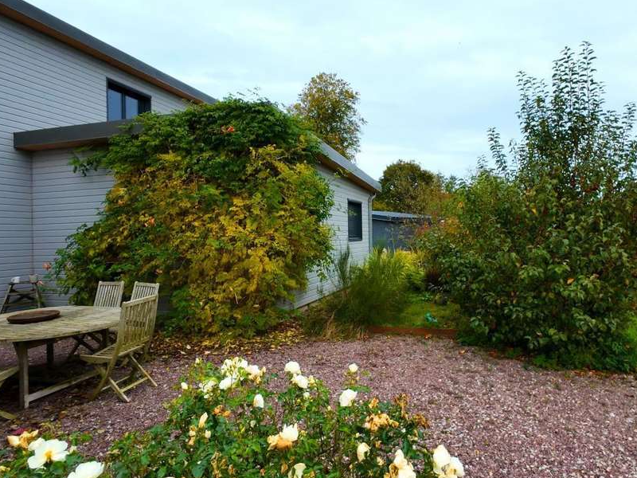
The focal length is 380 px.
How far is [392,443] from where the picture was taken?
147 cm

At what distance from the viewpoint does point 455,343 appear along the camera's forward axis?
15.6 feet

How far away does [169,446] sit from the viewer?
1487 millimetres

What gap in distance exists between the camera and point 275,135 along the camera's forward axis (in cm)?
565

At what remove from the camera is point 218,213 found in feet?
18.0

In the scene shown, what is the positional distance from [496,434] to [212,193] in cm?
434

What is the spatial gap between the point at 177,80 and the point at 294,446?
33.8 feet

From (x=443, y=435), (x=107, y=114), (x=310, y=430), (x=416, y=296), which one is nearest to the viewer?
(x=310, y=430)

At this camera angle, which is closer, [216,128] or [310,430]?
[310,430]

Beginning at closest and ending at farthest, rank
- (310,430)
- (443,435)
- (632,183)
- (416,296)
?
(310,430), (443,435), (632,183), (416,296)

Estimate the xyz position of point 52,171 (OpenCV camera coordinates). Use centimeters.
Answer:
(-441, -116, 730)

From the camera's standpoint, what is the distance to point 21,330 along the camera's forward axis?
12.1 feet

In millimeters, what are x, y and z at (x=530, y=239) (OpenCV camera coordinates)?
(2369, 6, 3928)

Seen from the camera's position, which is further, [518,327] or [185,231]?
[185,231]

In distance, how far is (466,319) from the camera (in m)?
4.84

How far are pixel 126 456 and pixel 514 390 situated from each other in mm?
3095

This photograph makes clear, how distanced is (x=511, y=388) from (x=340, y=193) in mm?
6018

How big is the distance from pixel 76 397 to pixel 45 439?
8.77 ft

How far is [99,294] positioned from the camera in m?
5.45

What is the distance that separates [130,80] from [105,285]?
5.76 meters

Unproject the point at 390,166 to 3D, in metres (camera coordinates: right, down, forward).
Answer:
(5.69, -5.61, 28.71)

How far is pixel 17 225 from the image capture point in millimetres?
7368

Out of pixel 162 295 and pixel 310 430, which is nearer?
pixel 310 430
